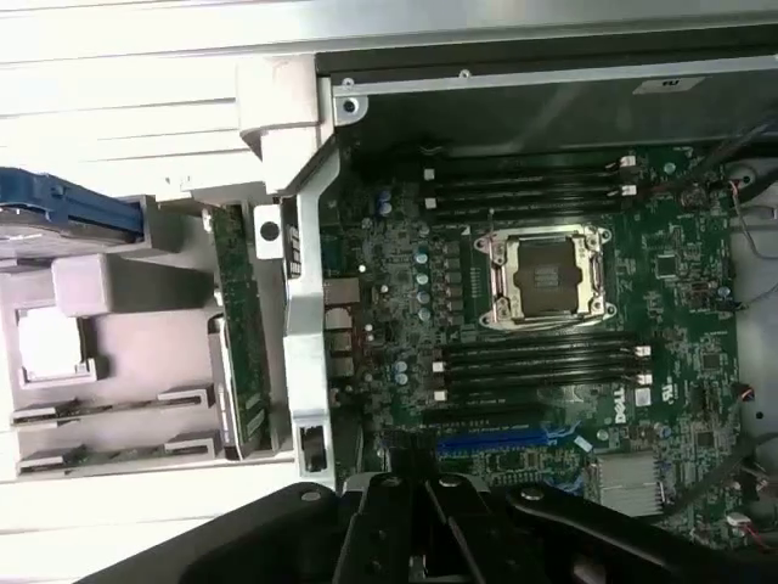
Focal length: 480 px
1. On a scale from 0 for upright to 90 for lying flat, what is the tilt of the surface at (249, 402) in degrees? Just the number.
3
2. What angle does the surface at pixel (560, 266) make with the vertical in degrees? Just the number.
90
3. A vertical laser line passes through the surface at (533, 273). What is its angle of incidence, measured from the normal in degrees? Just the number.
1
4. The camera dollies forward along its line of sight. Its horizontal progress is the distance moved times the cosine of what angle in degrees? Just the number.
89
